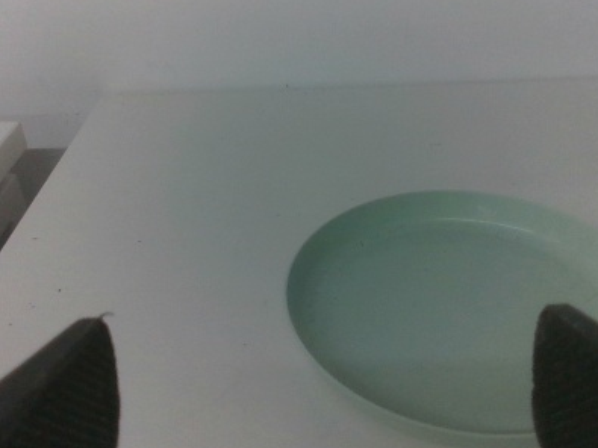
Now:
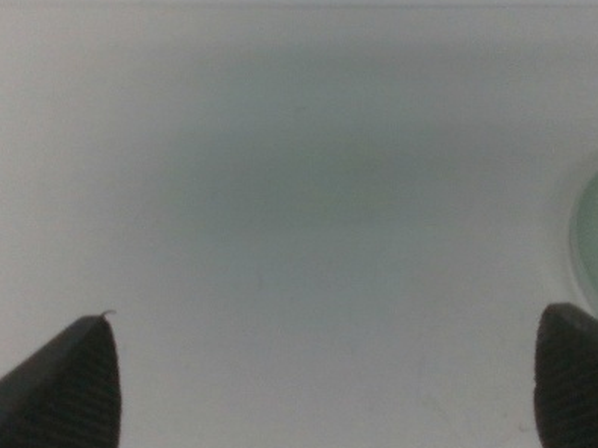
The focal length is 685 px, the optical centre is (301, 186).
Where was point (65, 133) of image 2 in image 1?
[212, 165]
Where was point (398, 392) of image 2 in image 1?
hidden
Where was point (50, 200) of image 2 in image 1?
[195, 207]
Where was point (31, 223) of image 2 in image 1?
[176, 222]
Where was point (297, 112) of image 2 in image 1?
[430, 145]
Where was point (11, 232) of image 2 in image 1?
[158, 228]
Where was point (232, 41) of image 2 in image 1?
[364, 104]
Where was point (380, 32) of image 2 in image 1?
[509, 92]
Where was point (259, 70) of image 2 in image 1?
[391, 120]
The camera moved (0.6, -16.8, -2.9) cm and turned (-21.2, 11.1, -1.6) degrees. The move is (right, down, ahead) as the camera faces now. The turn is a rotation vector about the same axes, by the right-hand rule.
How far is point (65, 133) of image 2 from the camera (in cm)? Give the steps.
Match in image 1: (212, 165)
Lens distortion: small
With the camera's turn undone = (212, 165) rotated by (21.2, -11.1, 1.6) degrees = (60, -118)
Shift in y = -118 - 133 = -251 px
Pixels from centre = -118 - 186 = -304 px
Depth = (focal length · move down - pixels from centre · move ahead) / shift = (685 · (-16.8) - (-304) · (-2.9)) / (-251) = (-11508 - 881.6) / (-251) = -12389.6 / (-251) = 49.4 cm
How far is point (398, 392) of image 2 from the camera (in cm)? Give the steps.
Match in image 1: hidden, so can't triangulate
Estimated depth ≈ 39.8 cm
